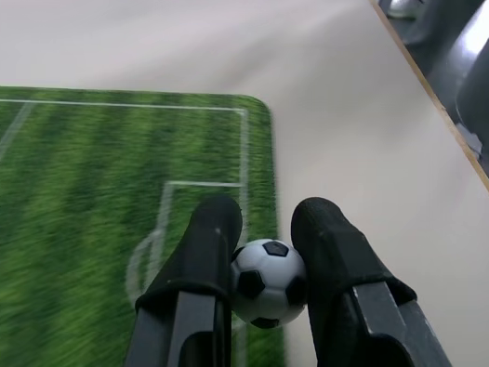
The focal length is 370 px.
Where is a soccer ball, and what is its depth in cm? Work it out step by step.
Location: (269, 297)
Opposite edges: (269, 239), (269, 327)
Apparent size = 327 − 239 = 88 px
True size ≈ 2.1 cm
Distance = focal length × true size ÷ apparent size = 370 × 2.1 ÷ 88 = 8.8 cm
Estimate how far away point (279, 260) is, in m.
0.08
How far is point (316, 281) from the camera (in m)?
0.08
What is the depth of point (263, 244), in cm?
8.8
